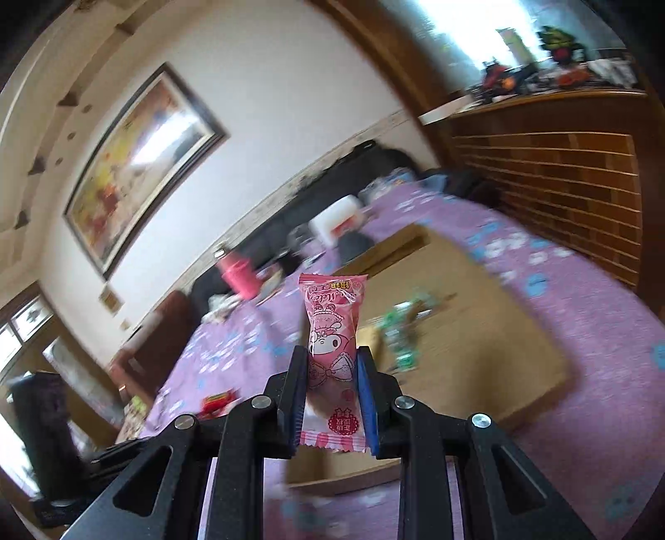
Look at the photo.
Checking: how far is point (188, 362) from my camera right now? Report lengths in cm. Around 65.4cm
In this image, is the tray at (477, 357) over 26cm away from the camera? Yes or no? No
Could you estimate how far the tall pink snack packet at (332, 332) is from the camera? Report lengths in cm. Around 12.2cm
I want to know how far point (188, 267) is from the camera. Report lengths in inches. Around 75.7in
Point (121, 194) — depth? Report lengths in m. Around 1.574m
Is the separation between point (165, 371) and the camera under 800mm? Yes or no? No
